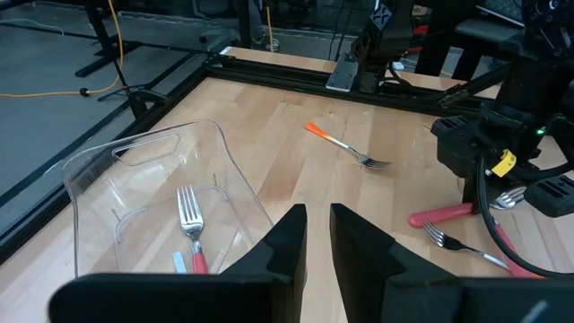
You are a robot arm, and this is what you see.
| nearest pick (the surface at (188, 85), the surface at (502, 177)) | the surface at (502, 177) |
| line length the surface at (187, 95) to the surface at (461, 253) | 55.6 cm |
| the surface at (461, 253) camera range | 35.2 cm |
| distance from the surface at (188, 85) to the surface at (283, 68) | 21.5 cm |
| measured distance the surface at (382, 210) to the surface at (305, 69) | 40.0 cm |
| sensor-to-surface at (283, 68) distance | 67.0 cm |
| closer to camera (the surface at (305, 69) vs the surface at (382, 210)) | the surface at (382, 210) |
